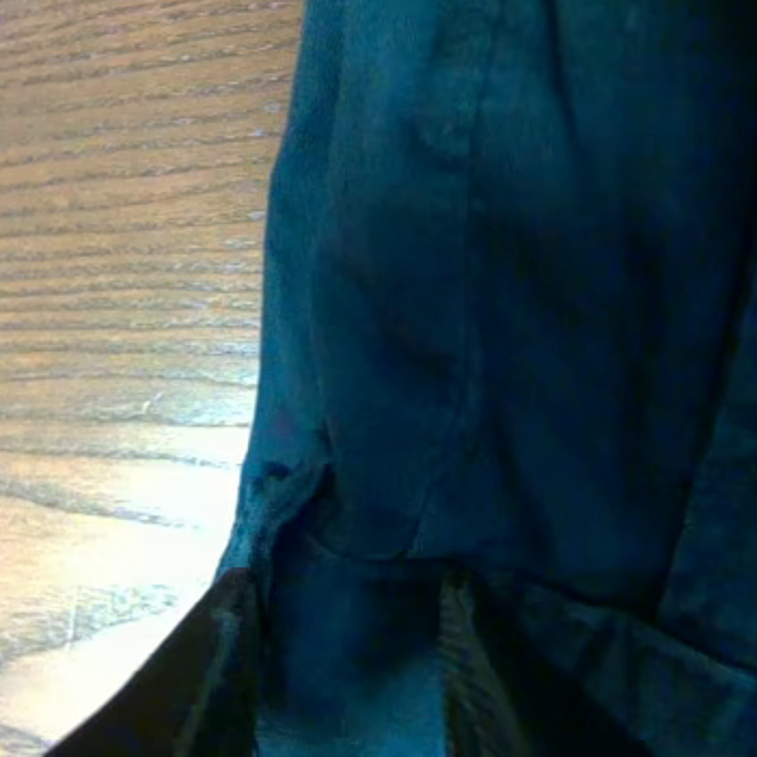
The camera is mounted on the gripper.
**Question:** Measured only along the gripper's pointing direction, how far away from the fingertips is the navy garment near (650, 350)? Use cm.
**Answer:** 4.1 cm

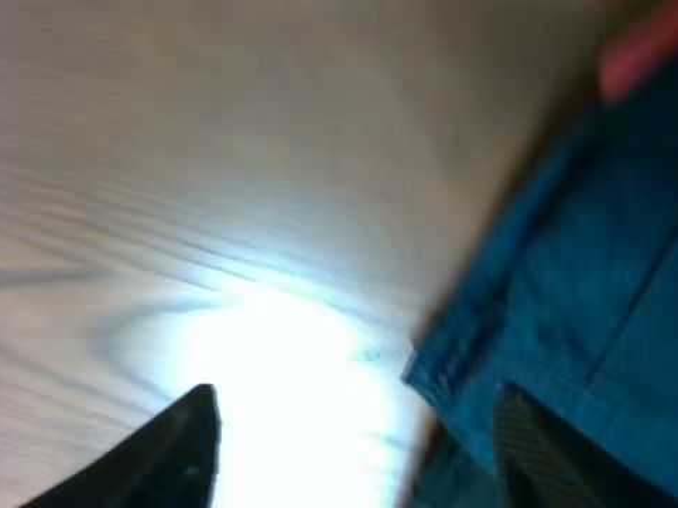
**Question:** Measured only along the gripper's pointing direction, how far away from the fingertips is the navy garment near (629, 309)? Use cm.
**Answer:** 11.0 cm

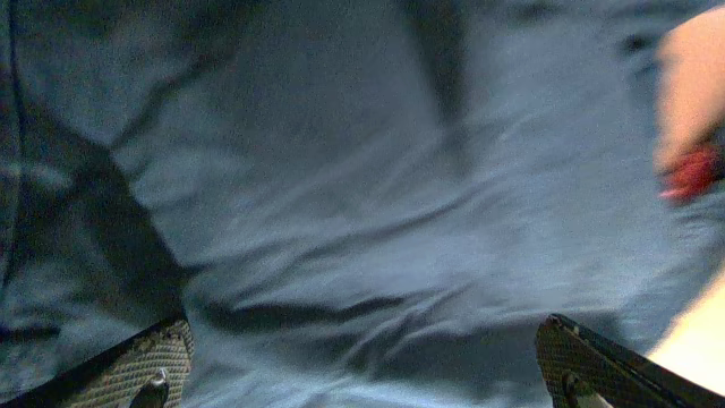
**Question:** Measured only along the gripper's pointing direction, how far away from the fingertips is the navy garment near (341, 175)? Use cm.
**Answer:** 6.1 cm

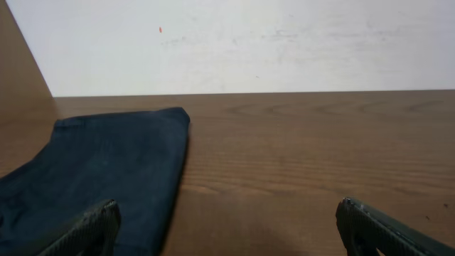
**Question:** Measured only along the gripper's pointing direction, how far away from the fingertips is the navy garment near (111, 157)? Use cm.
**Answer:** 21.7 cm

